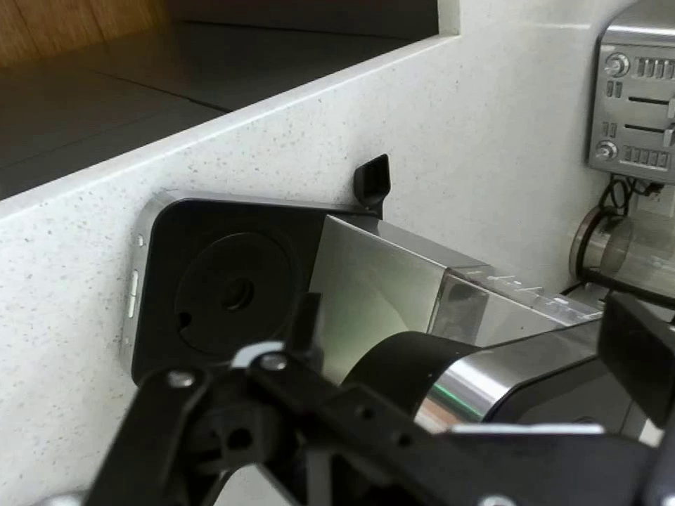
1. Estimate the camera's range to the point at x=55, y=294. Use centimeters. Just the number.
39.9
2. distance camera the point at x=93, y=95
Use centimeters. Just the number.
70.7
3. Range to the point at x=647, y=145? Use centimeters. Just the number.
82.8
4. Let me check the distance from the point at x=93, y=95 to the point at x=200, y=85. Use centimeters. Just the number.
16.2
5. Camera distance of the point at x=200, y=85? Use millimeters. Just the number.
655
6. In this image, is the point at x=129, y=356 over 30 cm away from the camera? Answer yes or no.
yes
